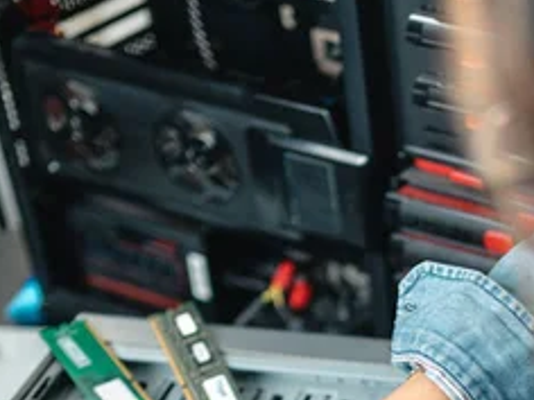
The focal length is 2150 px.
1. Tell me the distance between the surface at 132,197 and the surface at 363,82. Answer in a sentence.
The direct distance between the surface at 132,197 and the surface at 363,82 works out to 0.3m.
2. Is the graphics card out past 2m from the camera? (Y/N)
N
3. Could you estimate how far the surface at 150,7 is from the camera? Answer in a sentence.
The estimated depth of the surface at 150,7 from the camera is 1.6m.
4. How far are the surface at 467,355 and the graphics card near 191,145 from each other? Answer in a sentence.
Measured point to point, the surface at 467,355 and the graphics card near 191,145 are 0.4m apart.
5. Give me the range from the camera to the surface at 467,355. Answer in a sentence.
From the lens, the surface at 467,355 is about 1.2m away.
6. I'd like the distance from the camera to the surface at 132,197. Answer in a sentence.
Relative to the camera, the surface at 132,197 sits at a depth of 1.6m.
